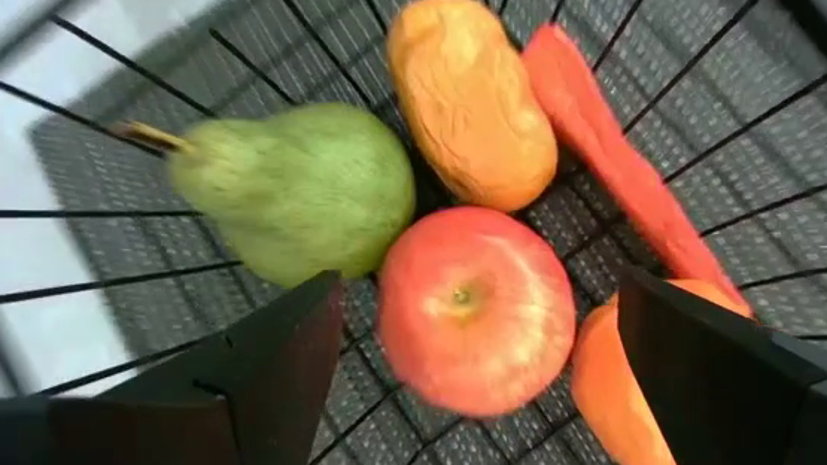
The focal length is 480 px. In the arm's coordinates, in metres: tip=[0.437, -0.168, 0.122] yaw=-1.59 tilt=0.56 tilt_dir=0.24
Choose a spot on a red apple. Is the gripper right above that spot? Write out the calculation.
Red apple: pixel (477, 310)
Spot straight below the gripper: (500, 296)
Offset right in the picture ≈ -0.008 m
Offset up in the picture ≈ -0.005 m
Picture right, in the arm's axes = (cos(yaw), sin(yaw)) = (cos(-1.59), sin(-1.59)) = (-0.019, -1.000)
Picture up, in the arm's axes = (-sin(yaw), cos(yaw)) = (1.000, -0.019)
Move = offset right * picture right + offset up * picture up = -0.008 * (-0.019, -1.000) + (-0.005) * (1.000, -0.019) = (-0.005, 0.008) m
New position = tip + move = (0.437, -0.168) + (-0.005, 0.008) = (0.432, -0.160) m
Length of the move = sqrt((-0.005)^2 + 0.008^2) = 0.009 m
Lined up (within 0.02 m)? 0.009 < 0.02, so yes
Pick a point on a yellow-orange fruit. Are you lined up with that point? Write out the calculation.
Yellow-orange fruit: pixel (470, 97)
Spot straight below the gripper: (500, 296)
Offset right in the picture ≈ -0.010 m
Offset up in the picture ≈ 0.070 m
Picture right, in the arm's axes = (cos(yaw), sin(yaw)) = (cos(-1.59), sin(-1.59)) = (-0.019, -1.000)
Picture up, in the arm's axes = (-sin(yaw), cos(yaw)) = (1.000, -0.019)
Move = offset right * picture right + offset up * picture up = -0.010 * (-0.019, -1.000) + 0.070 * (1.000, -0.019) = (0.070, 0.009) m
New position = tip + move = (0.437, -0.168) + (0.070, 0.009) = (0.507, -0.159) m
Length of the move = sqrt(0.070^2 + 0.009^2) = 0.071 m
Lined up (within 0.02 m)? 0.071 >= 0.02, so no
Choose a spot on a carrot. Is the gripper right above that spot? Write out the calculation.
Carrot: pixel (611, 172)
Spot straight below the gripper: (500, 296)
Offset right in the picture ≈ 0.043 m
Offset up in the picture ≈ 0.049 m
Picture right, in the arm's axes = (cos(yaw), sin(yaw)) = (cos(-1.59), sin(-1.59)) = (-0.019, -1.000)
Picture up, in the arm's axes = (-sin(yaw), cos(yaw)) = (1.000, -0.019)
Move = offset right * picture right + offset up * picture up = 0.043 * (-0.019, -1.000) + 0.049 * (1.000, -0.019) = (0.048, -0.044) m
New position = tip + move = (0.437, -0.168) + (0.048, -0.044) = (0.485, -0.212) m
Length of the move = sqrt(0.048^2 + (-0.044)^2) = 0.065 m
Lined up (within 0.02 m)? 0.065 >= 0.02, so no
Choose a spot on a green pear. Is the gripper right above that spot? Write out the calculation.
Green pear: pixel (292, 193)
Spot straight below the gripper: (500, 296)
Offset right in the picture ≈ -0.068 m
Offset up in the picture ≈ 0.034 m
Picture right, in the arm's axes = (cos(yaw), sin(yaw)) = (cos(-1.59), sin(-1.59)) = (-0.019, -1.000)
Picture up, in the arm's axes = (-sin(yaw), cos(yaw)) = (1.000, -0.019)
Move = offset right * picture right + offset up * picture up = -0.068 * (-0.019, -1.000) + 0.034 * (1.000, -0.019) = (0.035, 0.067) m
New position = tip + move = (0.437, -0.168) + (0.035, 0.067) = (0.472, -0.101) m
Length of the move = sqrt(0.035^2 + 0.067^2) = 0.076 m
Lined up (within 0.02 m)? 0.076 >= 0.02, so no
